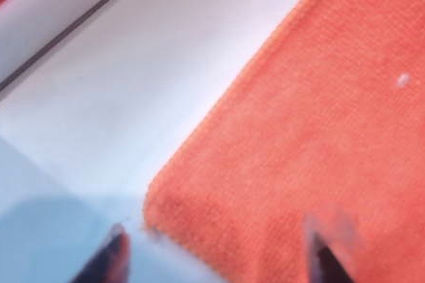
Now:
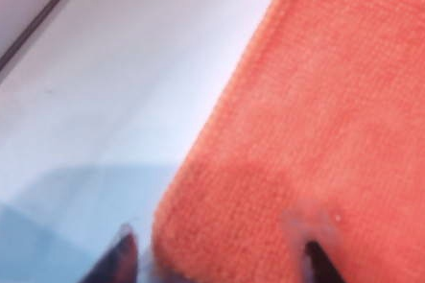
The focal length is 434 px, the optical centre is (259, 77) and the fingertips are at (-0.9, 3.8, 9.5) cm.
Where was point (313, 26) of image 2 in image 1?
[295, 63]
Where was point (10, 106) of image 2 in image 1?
[43, 86]
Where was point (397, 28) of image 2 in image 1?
[357, 76]
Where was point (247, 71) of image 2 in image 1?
[239, 88]
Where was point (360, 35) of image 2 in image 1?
[328, 77]
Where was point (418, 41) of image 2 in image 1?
[371, 89]
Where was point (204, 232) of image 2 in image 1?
[185, 205]
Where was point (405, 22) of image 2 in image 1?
[363, 73]
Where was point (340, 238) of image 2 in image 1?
[289, 227]
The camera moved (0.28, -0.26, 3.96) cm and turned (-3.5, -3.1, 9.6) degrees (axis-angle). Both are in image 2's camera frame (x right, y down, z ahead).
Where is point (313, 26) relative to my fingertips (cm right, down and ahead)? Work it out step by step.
Match in image 1: (295, 63)
Lens distortion: small
Without the rotation = (295, 63) rotated by (3.5, 3.1, -9.6) degrees = (314, 28)
Shift in y = 28 − 26 = 2 px, too small to triangulate
Depth ≈ 12.3 cm
Right of the camera = (x − centre x) × depth / focal length = (313 − 259) × 12.3 / 434 = 1.5 cm
Down from the camera = (y − centre y) × depth / focal length = (26 − 77) × 12.3 / 434 = -1.4 cm
From the fingertips = (right, down, depth) − fingertips = (1.5, -1.4, 12.3) − (-0.9, 3.8, 9.5) = (2.4, -5.2, 2.8) cm
Would closing now pinch that exact spot? no
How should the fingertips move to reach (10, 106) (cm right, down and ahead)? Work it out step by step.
Match in image 1: (43, 86)
Lens distortion: small
Without the rotation = (43, 86) rotated by (3.5, 3.1, -9.6) degrees = (74, 93)
Shift in x = 74 − 10 = 64 px
Pixels from centre = 74 − 259 = -185 px
Depth = (focal length × move right − pixels from centre × move ahead) / shift = (434 × 0.28 − (-185) × 3.96) / 64 = (121.52 − (-732.6)) / 64 = 854.12 / 64 = 13.3 cm
Right of the camera = (x − centre x) × depth / focal length = (10 − 259) × 13.3 / 434 = -7.6 cm
Down from the camera = (y − centre y) × depth / focal length = (106 − 77) × 13.3 / 434 = 0.9 cm
From the fingertips = (right, down, depth) − fingertips = (-7.6, 0.9, 13.3) − (-0.9, 3.8, 9.5) = (-6.7, -2.9, 3.8) cm
Would closing now pinch that exact spot? no
